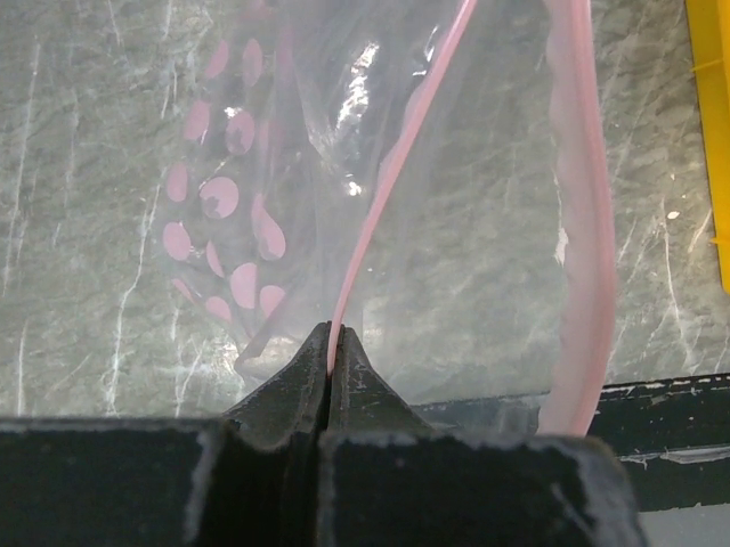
The surface at (90, 389) has a depth from the camera of 16.1 inches.
The picture puts the surface at (728, 524) at a depth of 16.6 inches.
Straight-line distance, the surface at (398, 100) to the surface at (10, 160): 11.8 inches.
Straight-line distance, the surface at (678, 388) to the surface at (227, 239): 15.0 inches.
The actual distance between the surface at (90, 389) and the surface at (728, 524) is close to 21.9 inches.
